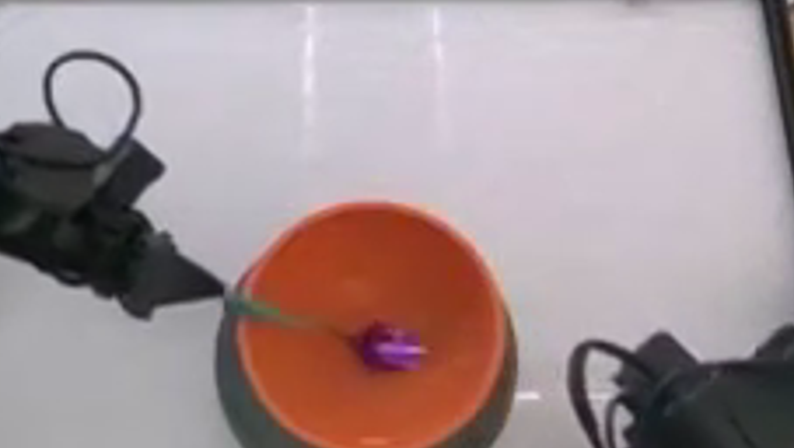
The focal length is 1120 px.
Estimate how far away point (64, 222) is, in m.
0.802
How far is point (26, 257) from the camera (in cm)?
80.2
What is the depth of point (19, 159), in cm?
72.2
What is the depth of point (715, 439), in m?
0.627
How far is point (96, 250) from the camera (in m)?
0.813
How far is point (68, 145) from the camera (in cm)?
74.4
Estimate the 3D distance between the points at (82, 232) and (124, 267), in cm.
4.7
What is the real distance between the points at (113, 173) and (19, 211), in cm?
9.5
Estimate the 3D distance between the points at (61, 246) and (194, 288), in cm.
11.1
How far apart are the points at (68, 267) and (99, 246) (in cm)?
2.8
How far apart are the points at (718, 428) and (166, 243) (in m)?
0.373
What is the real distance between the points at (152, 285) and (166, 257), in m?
0.021
